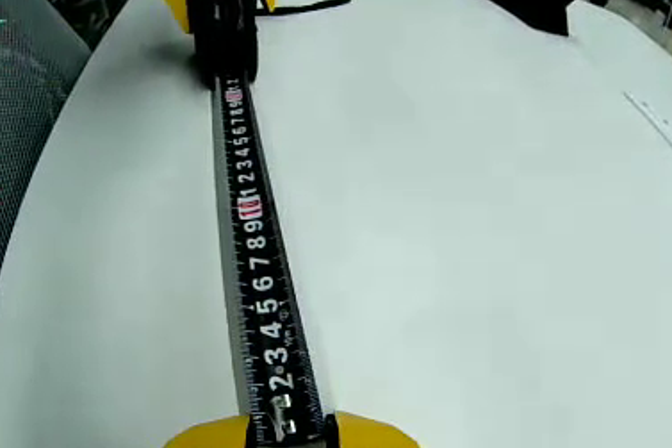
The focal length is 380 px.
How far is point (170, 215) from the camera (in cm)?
18.4
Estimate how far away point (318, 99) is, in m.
0.236
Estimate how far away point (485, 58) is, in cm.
27.4
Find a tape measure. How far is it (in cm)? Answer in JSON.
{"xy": [266, 331], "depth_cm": 13.7}
